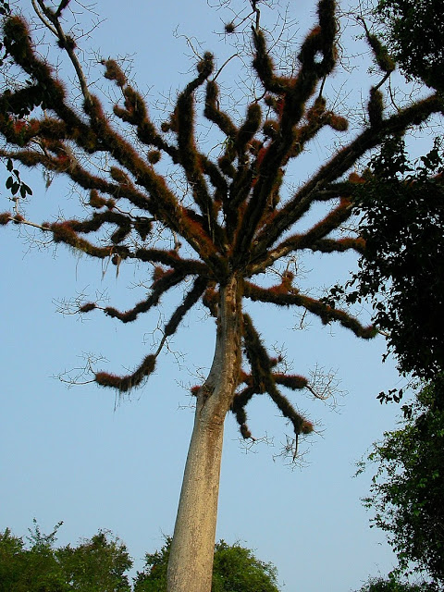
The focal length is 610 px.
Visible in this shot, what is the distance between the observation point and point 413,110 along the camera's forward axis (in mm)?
9641

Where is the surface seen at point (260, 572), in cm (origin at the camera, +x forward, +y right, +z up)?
(1756, 110, -790)

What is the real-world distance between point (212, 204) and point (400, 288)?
16.3 ft

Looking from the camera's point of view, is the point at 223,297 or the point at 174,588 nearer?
the point at 174,588

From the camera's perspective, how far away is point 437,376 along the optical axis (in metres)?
6.89

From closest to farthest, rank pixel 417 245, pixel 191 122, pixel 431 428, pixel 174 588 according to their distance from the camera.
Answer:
pixel 417 245 < pixel 174 588 < pixel 191 122 < pixel 431 428

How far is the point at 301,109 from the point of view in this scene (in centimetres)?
912

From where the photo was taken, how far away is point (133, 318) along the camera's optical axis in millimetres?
12859

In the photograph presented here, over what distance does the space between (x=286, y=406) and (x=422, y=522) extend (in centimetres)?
369

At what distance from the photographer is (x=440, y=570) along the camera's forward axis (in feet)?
41.3

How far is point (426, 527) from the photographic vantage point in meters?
12.7

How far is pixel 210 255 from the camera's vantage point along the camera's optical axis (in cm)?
1038

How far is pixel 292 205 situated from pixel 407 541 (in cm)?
785

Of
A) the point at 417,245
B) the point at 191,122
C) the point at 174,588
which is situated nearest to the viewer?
the point at 417,245

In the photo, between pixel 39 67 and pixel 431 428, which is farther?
pixel 431 428

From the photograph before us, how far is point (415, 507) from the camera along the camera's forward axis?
1255cm

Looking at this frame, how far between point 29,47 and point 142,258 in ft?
14.1

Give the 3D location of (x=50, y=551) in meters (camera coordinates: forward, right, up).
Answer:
(14.77, -4.13, -6.16)

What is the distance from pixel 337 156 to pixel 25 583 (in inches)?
437

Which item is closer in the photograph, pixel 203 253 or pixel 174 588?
pixel 174 588

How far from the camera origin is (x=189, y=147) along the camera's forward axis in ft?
32.7

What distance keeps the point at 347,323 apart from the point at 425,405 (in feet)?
8.19

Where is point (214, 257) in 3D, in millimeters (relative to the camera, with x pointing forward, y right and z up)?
(10391, -133, 650)
